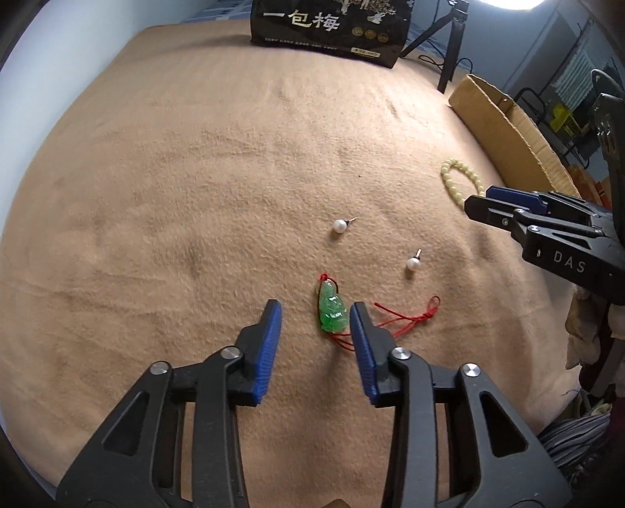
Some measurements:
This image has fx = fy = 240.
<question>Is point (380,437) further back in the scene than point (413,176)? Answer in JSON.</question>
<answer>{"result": false}</answer>
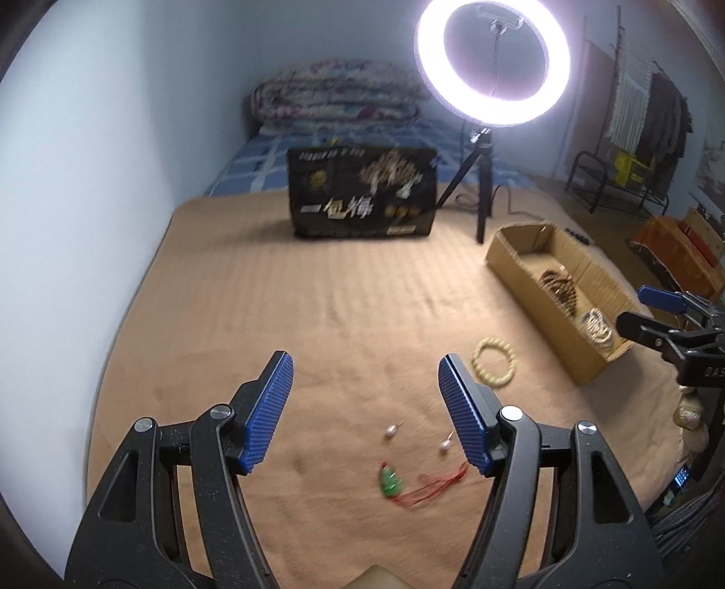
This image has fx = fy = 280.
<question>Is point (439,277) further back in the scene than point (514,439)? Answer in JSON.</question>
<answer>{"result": true}</answer>
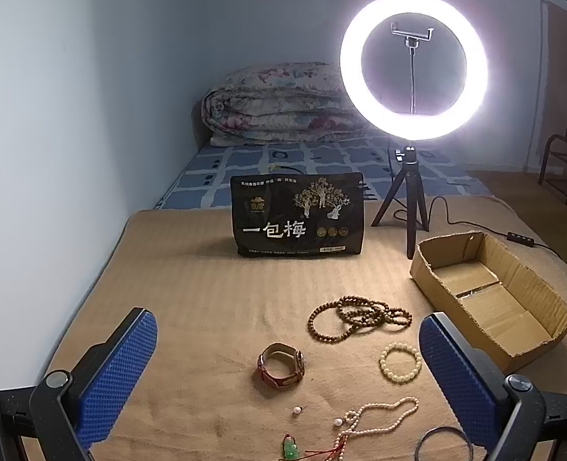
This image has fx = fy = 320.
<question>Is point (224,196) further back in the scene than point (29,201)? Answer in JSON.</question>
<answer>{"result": true}</answer>
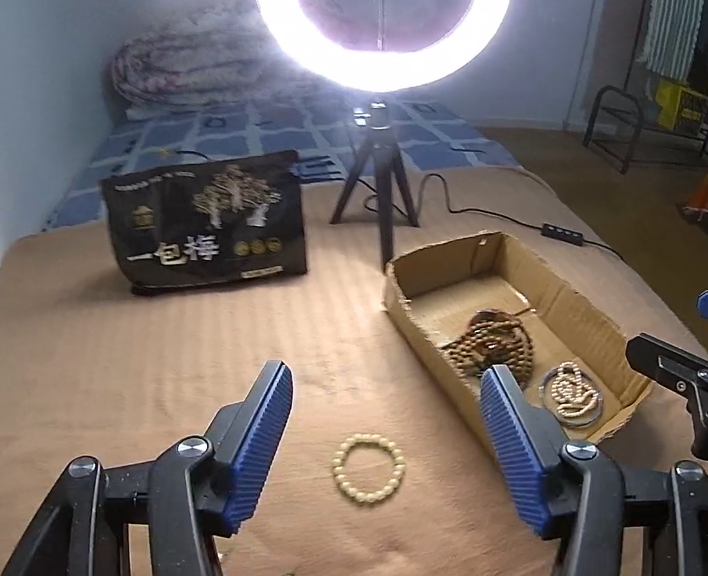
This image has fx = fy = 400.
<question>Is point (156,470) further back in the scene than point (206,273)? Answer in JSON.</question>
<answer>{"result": false}</answer>
